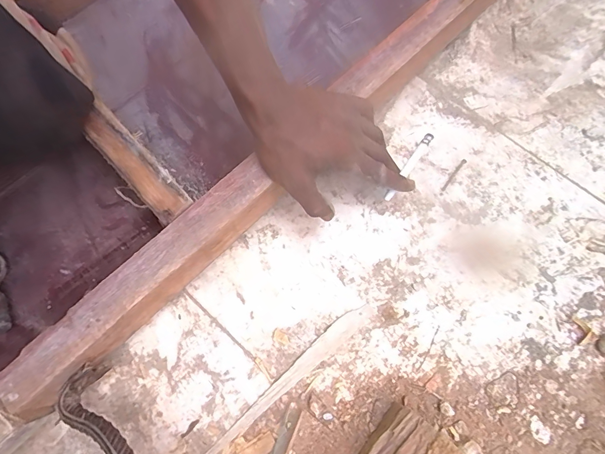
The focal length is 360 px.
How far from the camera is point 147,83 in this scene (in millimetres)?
444

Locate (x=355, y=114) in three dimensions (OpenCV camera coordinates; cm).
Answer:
(5.2, -11.0, 35.0)

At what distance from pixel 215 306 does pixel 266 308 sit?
55 millimetres

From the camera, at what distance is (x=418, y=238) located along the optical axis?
0.407 metres

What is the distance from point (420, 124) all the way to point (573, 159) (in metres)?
0.190

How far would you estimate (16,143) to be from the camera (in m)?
0.283

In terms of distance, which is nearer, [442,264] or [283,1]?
[442,264]

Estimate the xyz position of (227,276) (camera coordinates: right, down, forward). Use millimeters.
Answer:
(-83, 55, 395)

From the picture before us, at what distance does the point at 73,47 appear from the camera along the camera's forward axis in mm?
355

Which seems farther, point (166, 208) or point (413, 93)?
point (413, 93)

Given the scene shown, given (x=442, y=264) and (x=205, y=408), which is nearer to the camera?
(x=205, y=408)

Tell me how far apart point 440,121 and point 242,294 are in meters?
0.323

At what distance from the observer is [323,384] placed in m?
0.360

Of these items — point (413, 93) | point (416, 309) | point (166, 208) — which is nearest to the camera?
point (166, 208)

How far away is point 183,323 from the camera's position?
0.379 meters

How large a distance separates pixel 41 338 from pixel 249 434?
8.02 inches

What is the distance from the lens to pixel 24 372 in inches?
11.44

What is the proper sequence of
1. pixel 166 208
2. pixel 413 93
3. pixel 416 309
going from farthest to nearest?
pixel 413 93 > pixel 416 309 > pixel 166 208

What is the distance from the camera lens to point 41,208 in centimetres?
39.1

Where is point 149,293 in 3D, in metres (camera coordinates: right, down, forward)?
(-0.134, 0.059, 0.315)

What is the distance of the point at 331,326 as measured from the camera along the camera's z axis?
0.377 metres

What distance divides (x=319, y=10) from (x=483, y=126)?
264mm

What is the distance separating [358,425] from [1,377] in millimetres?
309
